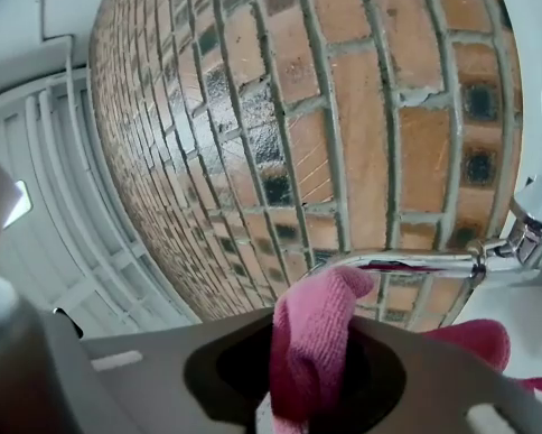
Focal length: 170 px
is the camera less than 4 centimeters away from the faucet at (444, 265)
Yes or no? no
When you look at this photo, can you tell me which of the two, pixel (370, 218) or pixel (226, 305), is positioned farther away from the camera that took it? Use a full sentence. Of pixel (370, 218) and pixel (226, 305), the camera is farther from pixel (226, 305).
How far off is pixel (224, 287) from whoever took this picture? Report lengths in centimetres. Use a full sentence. Pixel (224, 287) sits 56.3 centimeters from the camera.
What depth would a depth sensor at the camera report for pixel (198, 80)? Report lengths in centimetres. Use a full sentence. From the viewpoint of this photo, pixel (198, 80) is 22.5 centimeters away.
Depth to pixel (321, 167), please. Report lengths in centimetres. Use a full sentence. The camera's distance to pixel (321, 167) comes out to 18.9 centimeters.
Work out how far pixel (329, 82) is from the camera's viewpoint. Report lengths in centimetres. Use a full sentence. Pixel (329, 82) sits 14.0 centimeters from the camera.
